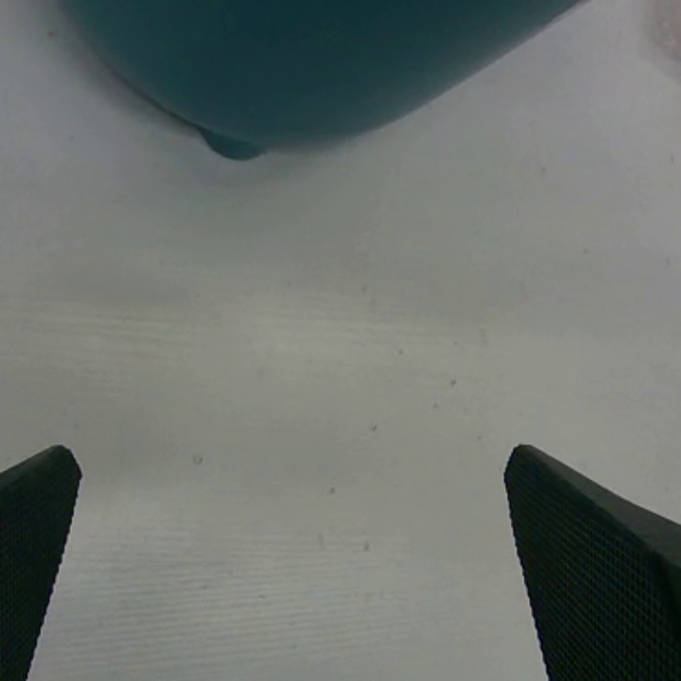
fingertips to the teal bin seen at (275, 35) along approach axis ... 13.2cm
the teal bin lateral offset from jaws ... 0.4cm left
